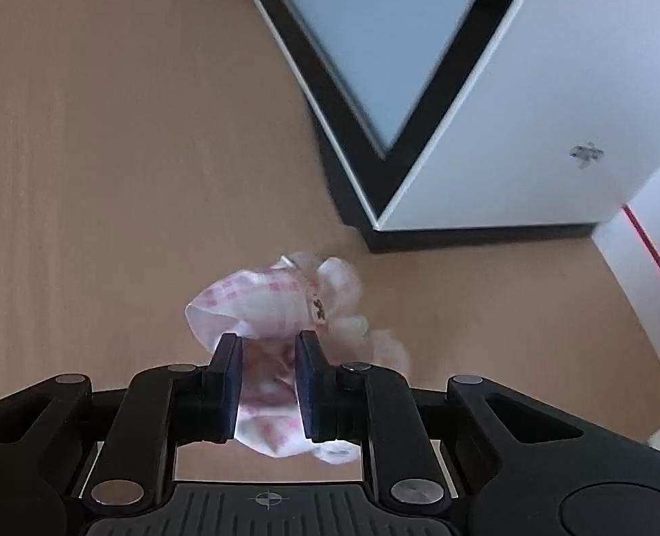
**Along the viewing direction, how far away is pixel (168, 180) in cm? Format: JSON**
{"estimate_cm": 22.8}

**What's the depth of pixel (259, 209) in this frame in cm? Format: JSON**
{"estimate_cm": 23.8}

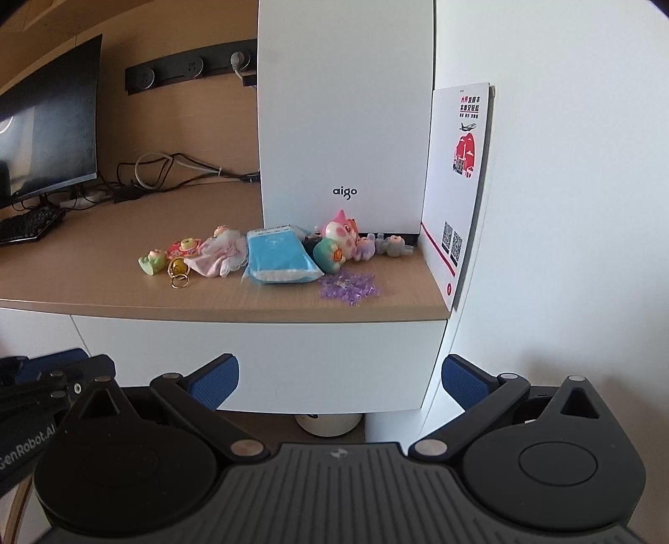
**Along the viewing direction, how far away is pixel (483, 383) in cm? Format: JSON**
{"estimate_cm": 9.4}

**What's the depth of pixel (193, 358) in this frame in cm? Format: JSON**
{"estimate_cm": 33.7}

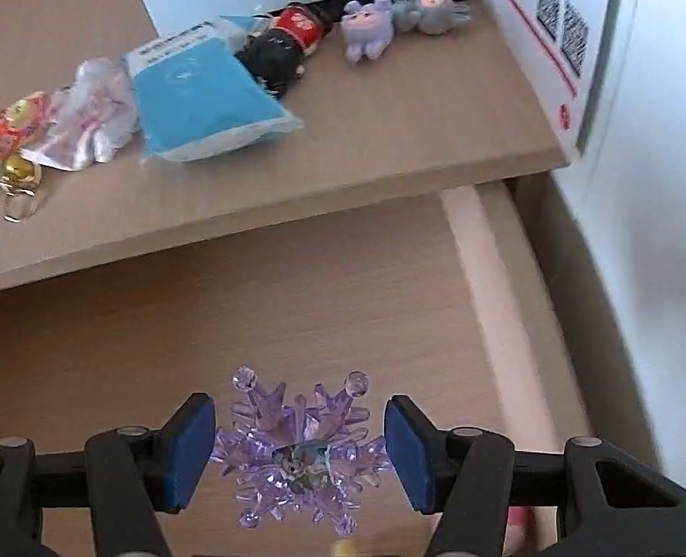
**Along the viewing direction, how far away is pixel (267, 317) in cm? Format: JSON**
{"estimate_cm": 34.0}

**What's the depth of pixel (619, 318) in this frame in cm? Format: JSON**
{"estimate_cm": 23.5}

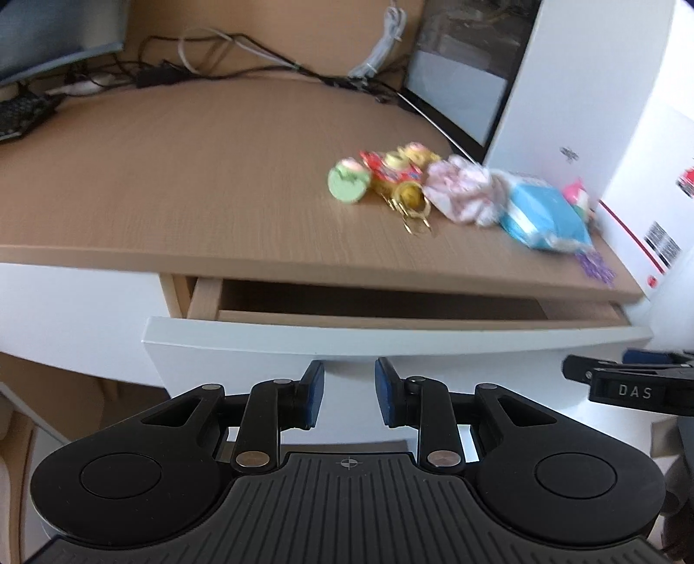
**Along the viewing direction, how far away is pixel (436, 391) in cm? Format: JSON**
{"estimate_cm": 9.2}

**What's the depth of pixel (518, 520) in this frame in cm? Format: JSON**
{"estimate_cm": 4.0}

